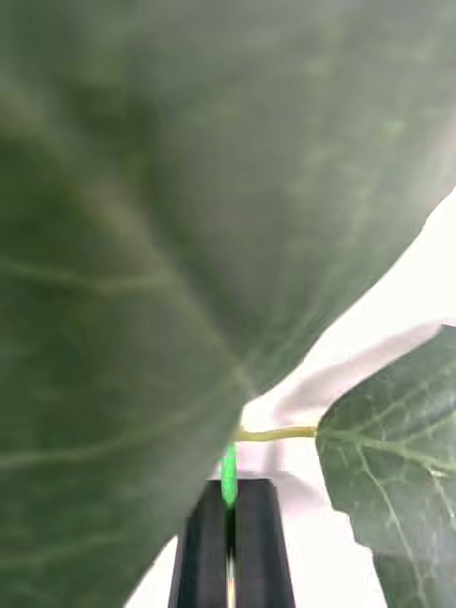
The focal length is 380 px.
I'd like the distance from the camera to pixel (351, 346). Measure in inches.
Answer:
3.8 inches
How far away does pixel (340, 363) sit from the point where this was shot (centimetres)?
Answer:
9.9 centimetres
